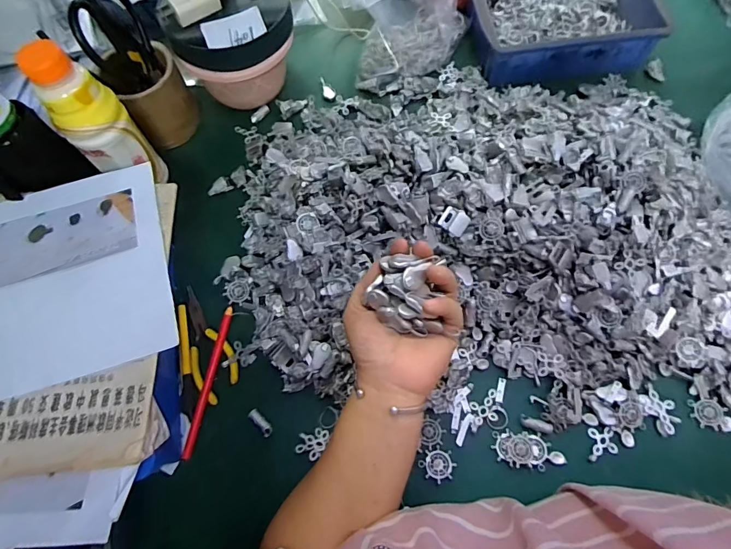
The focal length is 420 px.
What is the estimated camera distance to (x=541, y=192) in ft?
1.513

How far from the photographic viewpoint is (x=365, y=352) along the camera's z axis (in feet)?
1.053

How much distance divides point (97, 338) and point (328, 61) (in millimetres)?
531

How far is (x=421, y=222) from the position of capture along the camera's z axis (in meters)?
0.454

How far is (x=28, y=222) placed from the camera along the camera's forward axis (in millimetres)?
424

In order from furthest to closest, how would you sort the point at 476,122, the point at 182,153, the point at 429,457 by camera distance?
the point at 182,153 > the point at 476,122 > the point at 429,457

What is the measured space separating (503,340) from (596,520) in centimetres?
20.9

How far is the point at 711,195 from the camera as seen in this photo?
0.490m

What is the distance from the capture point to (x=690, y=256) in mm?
446

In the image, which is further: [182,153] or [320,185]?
[182,153]

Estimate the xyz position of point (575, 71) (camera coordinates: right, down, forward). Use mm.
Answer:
(293, -283, 586)

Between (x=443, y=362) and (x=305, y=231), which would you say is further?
(x=305, y=231)

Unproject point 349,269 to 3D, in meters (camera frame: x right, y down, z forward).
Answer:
(-0.017, -0.005, 0.442)

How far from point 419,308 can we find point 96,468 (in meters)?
0.286

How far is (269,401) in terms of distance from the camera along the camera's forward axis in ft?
1.472

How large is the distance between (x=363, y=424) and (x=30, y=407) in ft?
0.950

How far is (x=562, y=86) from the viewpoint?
1.951 ft

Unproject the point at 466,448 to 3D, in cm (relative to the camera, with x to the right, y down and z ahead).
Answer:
(10.2, 17.5, 42.3)

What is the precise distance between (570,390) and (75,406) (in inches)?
18.22

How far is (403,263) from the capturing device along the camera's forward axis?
1.065ft

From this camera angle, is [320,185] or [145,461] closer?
[145,461]

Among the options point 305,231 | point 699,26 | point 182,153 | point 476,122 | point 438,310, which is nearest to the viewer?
point 438,310

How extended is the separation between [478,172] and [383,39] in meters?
0.272
